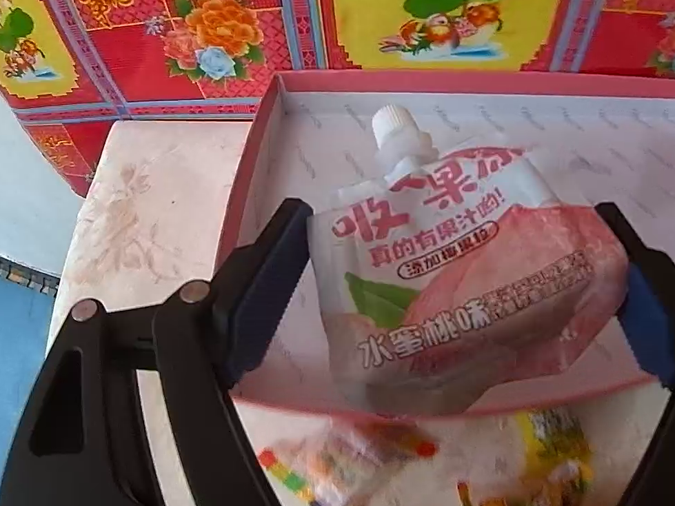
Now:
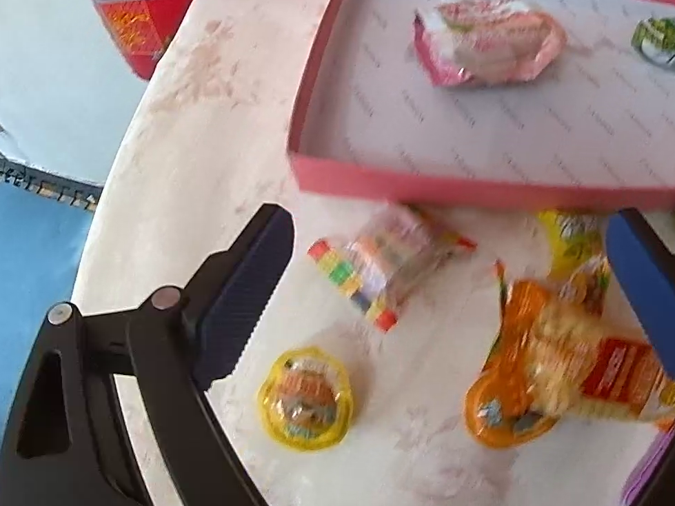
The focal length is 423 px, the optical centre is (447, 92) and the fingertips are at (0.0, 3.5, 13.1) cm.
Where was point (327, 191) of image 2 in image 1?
[268, 404]
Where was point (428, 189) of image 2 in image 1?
[374, 419]
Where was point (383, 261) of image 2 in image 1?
[337, 481]
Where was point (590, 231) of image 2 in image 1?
[568, 427]
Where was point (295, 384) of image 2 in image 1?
out of view
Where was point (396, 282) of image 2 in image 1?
[354, 499]
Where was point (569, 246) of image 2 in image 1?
[543, 446]
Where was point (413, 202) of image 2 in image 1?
[360, 424]
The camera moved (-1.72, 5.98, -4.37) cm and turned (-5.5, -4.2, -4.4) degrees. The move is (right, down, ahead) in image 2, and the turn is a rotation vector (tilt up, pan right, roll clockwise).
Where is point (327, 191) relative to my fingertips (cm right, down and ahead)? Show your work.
Same point in image 1: (268, 404)
Lens distortion: too large to triangulate
Estimated depth ≈ 18.0 cm
Right of the camera ≈ -5.3 cm
Down from the camera ≈ 4.4 cm
Offset = (right, down, depth) - fingertips = (-5.3, 4.4, 18.0) - (0.0, 3.5, 13.1) = (-5.3, 0.9, 4.9) cm
Between the fingers? no
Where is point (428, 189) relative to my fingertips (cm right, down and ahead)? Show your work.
Same point in image 1: (374, 419)
Lens distortion: too large to triangulate
Estimated depth ≈ 17.1 cm
Right of the camera = (x - centre x) × depth / focal length = (428 - 447) × 17.1 / 423 = -0.8 cm
Down from the camera = (y - centre y) × depth / focal length = (189 - 92) × 17.1 / 423 = 3.9 cm
Offset = (right, down, depth) - fingertips = (-0.8, 3.9, 17.1) - (0.0, 3.5, 13.1) = (-0.8, 0.4, 4.0) cm
Between the fingers? no
